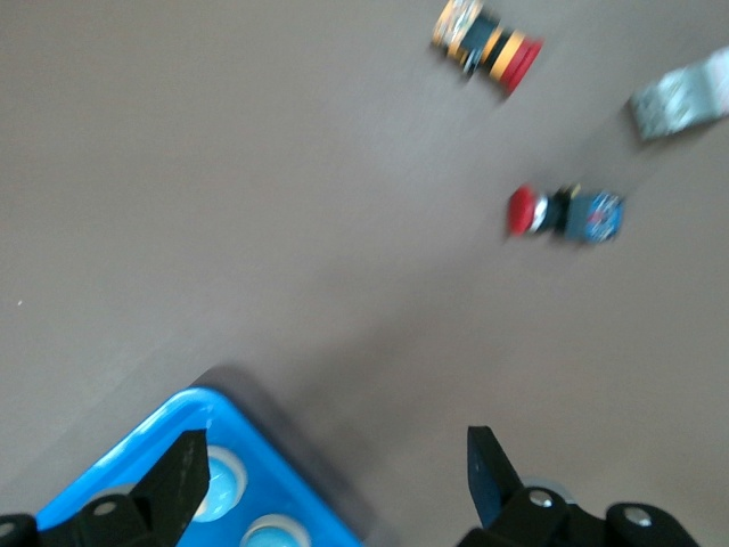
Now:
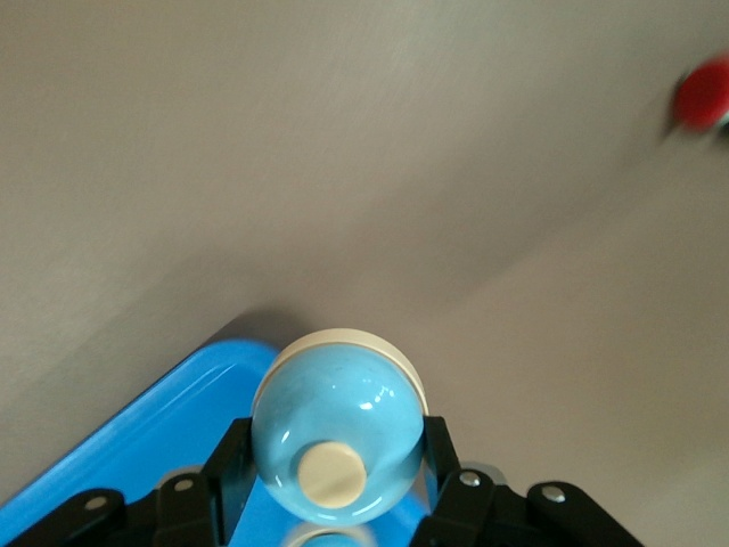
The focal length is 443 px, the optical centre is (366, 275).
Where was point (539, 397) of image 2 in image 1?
[434, 432]
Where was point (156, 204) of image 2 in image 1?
[156, 297]
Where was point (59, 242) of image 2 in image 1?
[103, 322]
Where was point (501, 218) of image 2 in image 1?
[384, 297]
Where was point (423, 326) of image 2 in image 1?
[334, 376]
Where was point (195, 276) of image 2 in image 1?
[180, 342]
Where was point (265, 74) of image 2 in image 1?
[215, 214]
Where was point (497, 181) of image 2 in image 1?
[377, 272]
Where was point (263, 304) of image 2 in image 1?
[224, 360]
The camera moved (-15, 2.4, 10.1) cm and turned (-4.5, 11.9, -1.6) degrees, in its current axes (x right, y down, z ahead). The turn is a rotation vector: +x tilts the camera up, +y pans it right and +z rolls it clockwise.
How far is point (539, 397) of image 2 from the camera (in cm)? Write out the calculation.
Match in image 1: (434, 432)
Lens distortion: small
With the camera's turn undone = (434, 432) rotated by (4.5, -11.9, 1.6) degrees = (337, 393)
Shift in x = 337 - 539 = -202 px
Pixels from centre = 337 - 366 = -29 px
Depth = (focal length × move right - pixels from centre × move ahead) / shift = (443 × (-15) - (-29) × 10.1) / (-202) = (-6645 - (-292.9)) / (-202) = -6352.1 / (-202) = 31.4 cm
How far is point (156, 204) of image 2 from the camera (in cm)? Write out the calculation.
Match in image 1: (156, 297)
Lens distortion: small
With the camera's turn undone = (156, 297) rotated by (4.5, -11.9, 1.6) degrees = (29, 255)
Shift in x = 29 - 156 = -127 px
Pixels from centre = 29 - 366 = -337 px
Depth = (focal length × move right - pixels from centre × move ahead) / shift = (443 × (-15) - (-337) × 10.1) / (-127) = (-6645 - (-3403.7)) / (-127) = -3241.3 / (-127) = 25.5 cm
